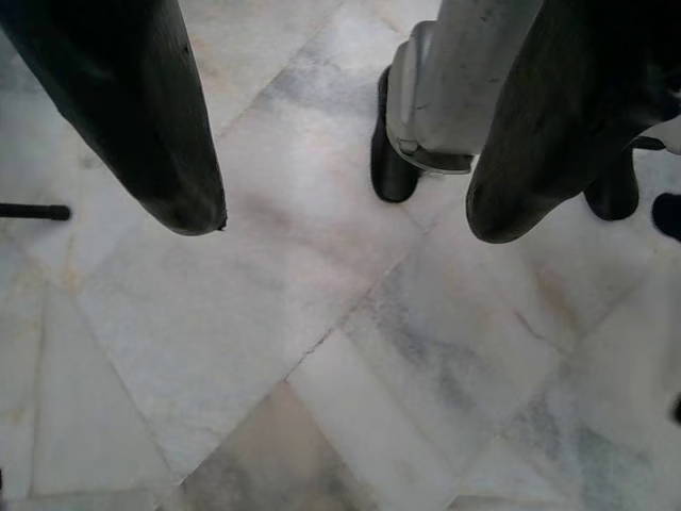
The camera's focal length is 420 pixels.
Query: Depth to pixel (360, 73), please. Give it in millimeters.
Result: The camera is 609 mm from pixel (360, 73).
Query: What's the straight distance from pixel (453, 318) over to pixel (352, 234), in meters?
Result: About 0.190 m apart.
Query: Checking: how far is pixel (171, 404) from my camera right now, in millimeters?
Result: Pixel (171, 404) sits about 629 mm away.
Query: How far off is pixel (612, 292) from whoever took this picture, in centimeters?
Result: Pixel (612, 292) sits about 60.3 cm away.
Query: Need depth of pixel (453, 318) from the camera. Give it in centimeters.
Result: About 61.2 cm from the camera.
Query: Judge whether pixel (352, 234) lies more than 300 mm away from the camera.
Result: Yes
